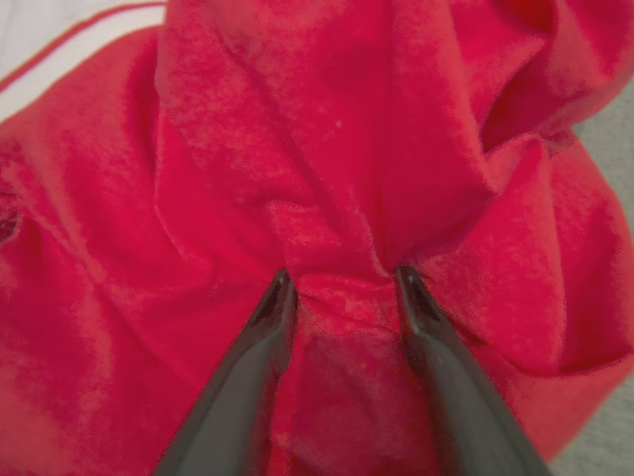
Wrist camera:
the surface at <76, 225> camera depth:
10.7 cm
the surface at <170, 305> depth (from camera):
10.7 cm
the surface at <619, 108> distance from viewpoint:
13.0 cm
